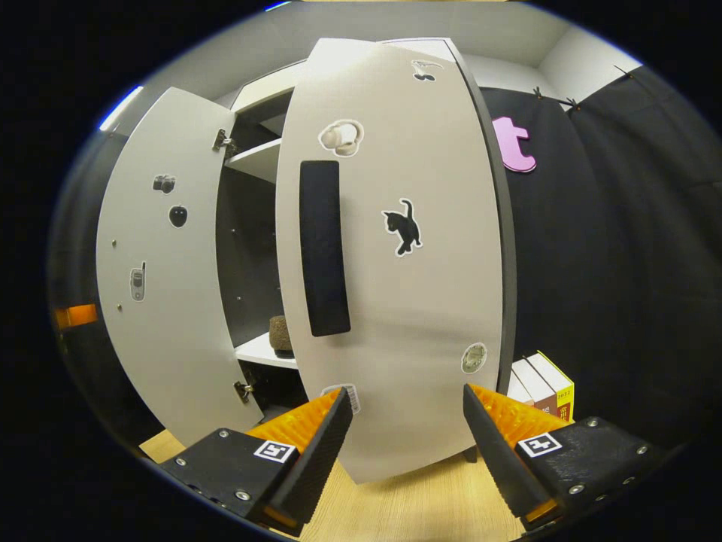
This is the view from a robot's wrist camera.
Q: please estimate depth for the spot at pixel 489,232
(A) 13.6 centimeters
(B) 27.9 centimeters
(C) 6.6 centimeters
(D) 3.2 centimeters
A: (B)
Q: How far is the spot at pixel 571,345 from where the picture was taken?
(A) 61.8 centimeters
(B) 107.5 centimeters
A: (A)
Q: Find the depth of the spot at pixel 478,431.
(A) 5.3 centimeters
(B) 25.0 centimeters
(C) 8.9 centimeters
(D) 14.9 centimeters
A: (C)
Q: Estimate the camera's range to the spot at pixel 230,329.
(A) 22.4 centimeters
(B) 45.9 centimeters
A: (B)
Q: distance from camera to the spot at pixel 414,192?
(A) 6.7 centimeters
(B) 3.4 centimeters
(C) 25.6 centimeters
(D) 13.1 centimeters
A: (C)
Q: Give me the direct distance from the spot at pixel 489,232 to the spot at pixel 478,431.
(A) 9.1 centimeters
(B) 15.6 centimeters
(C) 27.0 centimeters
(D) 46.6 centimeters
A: (C)
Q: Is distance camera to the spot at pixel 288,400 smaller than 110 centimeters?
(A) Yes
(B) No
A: (A)
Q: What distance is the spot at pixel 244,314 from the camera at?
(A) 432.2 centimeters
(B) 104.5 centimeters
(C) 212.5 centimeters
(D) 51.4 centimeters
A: (D)
